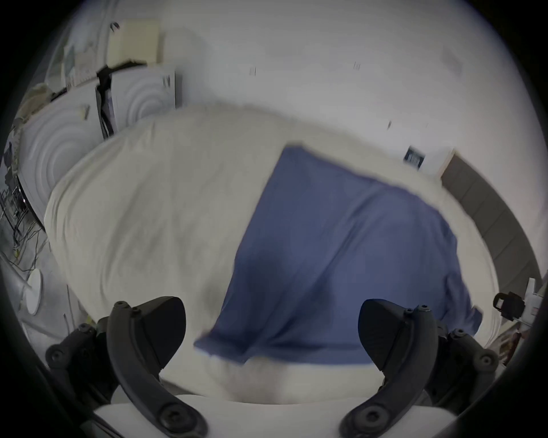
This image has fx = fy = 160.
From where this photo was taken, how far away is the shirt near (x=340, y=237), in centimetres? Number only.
26.5
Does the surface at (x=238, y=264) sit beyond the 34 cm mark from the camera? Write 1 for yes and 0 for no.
0
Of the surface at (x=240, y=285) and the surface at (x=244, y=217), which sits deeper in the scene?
surface at (x=244, y=217)
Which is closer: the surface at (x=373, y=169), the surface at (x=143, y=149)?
surface at (x=143, y=149)
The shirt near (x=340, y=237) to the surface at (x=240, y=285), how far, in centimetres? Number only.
18.1
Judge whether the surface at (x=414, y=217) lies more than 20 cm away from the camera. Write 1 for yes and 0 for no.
1
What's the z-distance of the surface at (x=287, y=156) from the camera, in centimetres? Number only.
41.1
